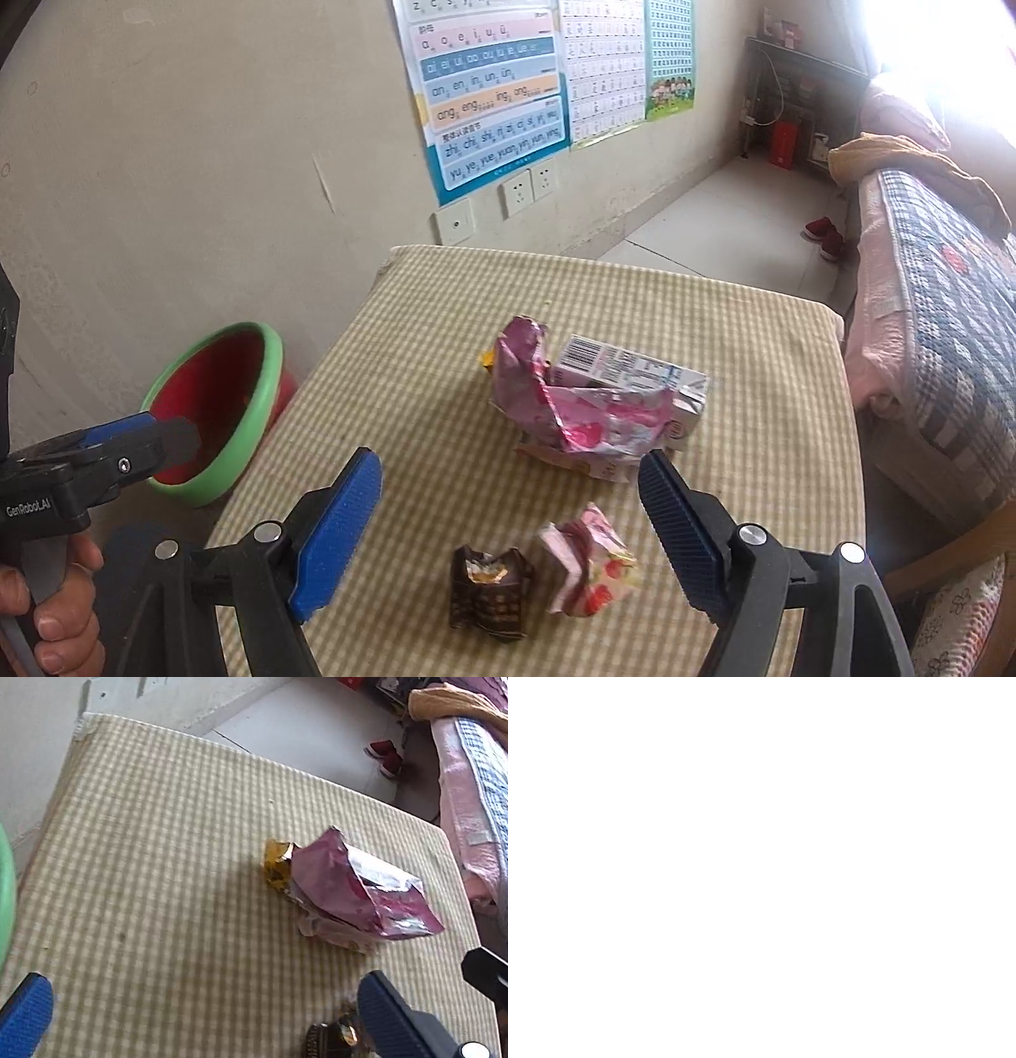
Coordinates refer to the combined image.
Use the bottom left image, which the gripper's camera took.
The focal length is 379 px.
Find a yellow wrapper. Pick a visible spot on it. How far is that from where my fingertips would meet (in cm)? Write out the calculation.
Where the fingertips would meet: at (206, 967), depth ≈ 13.1 cm
Yellow wrapper: at (278, 862), depth ≈ 33.1 cm
Forward = object depth - fingertip depth = 33.1 - 13.1 = 20.0 cm
Right of the fingertips ≈ 6.4 cm
Down from the fingertips ≈ -4.0 cm
Total distance = √(forward² + right² + down²) = √(20.0² + 6.4² + (-4.0)²) = 21.4 cm
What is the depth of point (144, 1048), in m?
0.238
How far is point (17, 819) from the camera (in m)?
0.662
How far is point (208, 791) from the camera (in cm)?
40.5
